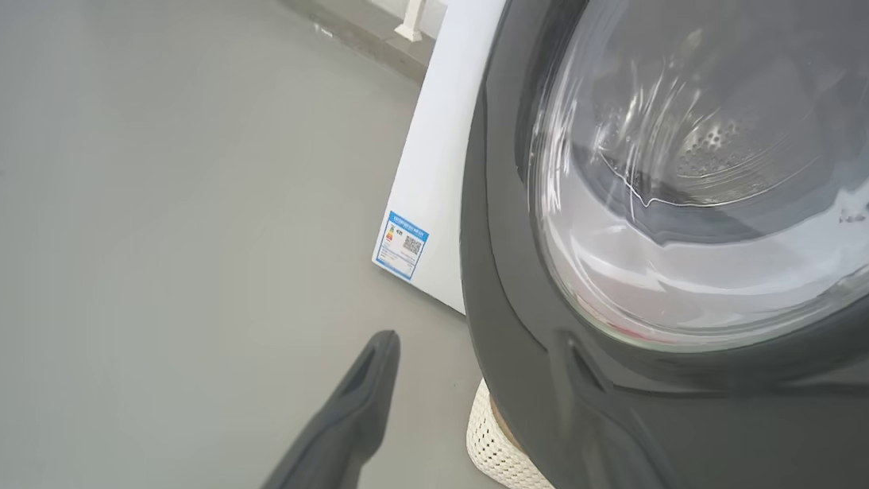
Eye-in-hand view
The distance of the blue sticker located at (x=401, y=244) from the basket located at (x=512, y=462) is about 36.9 cm.
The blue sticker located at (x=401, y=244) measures 7.2 cm across.
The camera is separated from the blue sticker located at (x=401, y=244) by 64.4 cm.
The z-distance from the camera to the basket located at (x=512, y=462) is 45.7 cm.
